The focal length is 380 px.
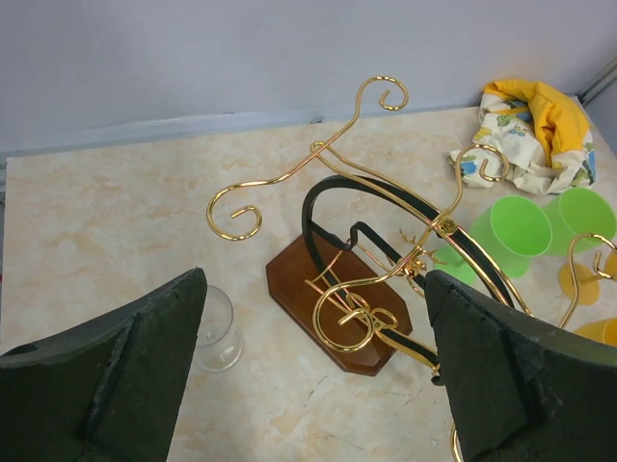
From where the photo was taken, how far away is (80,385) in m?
0.072

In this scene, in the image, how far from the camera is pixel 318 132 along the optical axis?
26.60 inches

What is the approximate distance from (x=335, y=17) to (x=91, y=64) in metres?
0.343

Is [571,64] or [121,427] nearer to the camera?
[121,427]

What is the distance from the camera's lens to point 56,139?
0.592m

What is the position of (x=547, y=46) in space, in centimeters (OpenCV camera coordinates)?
(43.9, -34.8, 70.0)

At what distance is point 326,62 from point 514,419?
2.002 feet

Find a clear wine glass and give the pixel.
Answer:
[218,332]

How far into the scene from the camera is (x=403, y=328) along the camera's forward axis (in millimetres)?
544

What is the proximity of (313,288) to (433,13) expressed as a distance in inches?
17.79

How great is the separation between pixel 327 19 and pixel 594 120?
71.0cm

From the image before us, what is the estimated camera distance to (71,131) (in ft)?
1.950

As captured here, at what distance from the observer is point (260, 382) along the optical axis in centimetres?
49.6

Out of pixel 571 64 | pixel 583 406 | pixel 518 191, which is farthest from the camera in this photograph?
pixel 571 64

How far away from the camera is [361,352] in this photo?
0.519 meters

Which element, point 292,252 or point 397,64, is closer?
point 292,252

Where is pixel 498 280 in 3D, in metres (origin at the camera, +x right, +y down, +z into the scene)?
(0.145, 0.038, 0.293)

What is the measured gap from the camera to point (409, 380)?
0.527m
